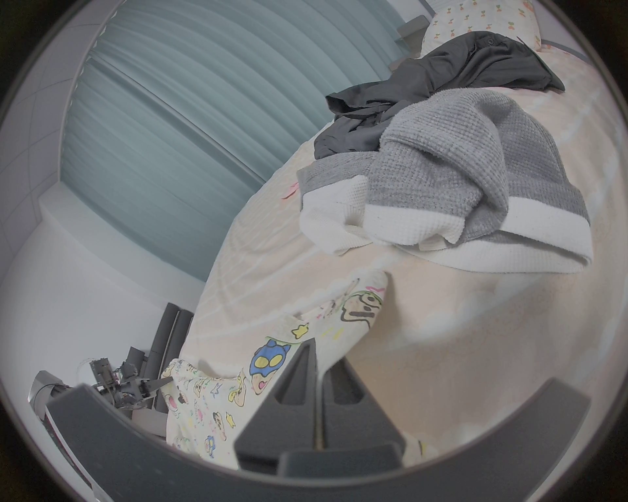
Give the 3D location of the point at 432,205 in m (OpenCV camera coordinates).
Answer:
(0.064, -0.025, 0.078)

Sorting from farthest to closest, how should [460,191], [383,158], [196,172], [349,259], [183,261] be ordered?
[183,261]
[196,172]
[349,259]
[383,158]
[460,191]

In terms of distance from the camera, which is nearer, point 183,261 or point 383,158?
point 383,158

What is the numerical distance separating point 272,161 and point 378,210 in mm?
1308

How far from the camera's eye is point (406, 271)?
134 millimetres

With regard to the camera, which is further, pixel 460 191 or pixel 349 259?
pixel 349 259

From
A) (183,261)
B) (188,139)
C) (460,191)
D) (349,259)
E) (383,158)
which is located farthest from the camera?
(183,261)

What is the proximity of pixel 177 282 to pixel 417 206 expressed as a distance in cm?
249.5

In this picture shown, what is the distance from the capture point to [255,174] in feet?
4.057

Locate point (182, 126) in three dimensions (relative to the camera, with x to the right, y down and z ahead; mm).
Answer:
(-982, -932, 878)

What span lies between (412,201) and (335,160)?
13.5 centimetres

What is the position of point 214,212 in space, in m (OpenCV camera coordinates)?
(-0.942, -0.363, 1.438)

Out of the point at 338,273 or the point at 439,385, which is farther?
the point at 338,273

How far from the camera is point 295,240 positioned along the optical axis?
12.28 inches

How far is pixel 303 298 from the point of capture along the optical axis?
211 millimetres

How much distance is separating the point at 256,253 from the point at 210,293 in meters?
0.366

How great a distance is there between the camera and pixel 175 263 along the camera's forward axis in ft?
5.839

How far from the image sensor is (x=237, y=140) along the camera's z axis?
1034 mm

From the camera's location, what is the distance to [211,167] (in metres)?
1.150

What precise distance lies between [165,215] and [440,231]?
81.40 inches

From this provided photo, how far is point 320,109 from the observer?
0.948 m

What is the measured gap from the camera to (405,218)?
89 mm
